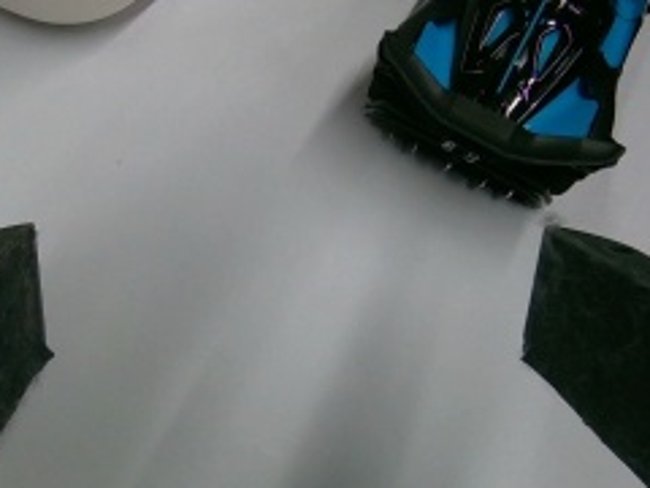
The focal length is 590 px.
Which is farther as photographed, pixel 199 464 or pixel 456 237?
pixel 456 237

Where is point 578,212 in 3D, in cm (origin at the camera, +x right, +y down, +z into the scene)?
(7.6, -1.0, 19.2)

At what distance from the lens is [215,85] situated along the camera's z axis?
0.613ft

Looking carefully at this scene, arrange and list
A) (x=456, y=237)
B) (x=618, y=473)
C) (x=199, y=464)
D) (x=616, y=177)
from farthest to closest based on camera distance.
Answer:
(x=616, y=177) → (x=456, y=237) → (x=618, y=473) → (x=199, y=464)

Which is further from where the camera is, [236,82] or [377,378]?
[236,82]

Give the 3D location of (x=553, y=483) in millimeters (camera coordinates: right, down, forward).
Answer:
(53, 56, 151)

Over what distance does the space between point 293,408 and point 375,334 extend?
29 millimetres

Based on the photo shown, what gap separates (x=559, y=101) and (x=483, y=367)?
0.077 m

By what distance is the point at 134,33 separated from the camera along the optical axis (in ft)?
0.623

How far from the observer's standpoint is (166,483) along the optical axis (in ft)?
0.426

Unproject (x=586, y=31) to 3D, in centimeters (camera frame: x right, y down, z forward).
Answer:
(7.8, -6.4, 18.7)

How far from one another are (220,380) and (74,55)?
0.117 metres

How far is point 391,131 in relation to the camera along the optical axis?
18.8 cm

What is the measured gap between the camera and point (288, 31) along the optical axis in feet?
0.675

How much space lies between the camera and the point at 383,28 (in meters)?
0.216

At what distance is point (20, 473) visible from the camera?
12.3 cm

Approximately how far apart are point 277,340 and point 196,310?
0.073ft

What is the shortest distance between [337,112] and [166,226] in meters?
0.069

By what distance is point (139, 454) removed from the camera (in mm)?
131

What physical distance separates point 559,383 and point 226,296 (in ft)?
0.272

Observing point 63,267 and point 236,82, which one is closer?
point 63,267

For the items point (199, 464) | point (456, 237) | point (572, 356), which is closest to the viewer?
point (572, 356)

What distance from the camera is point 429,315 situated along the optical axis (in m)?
0.164
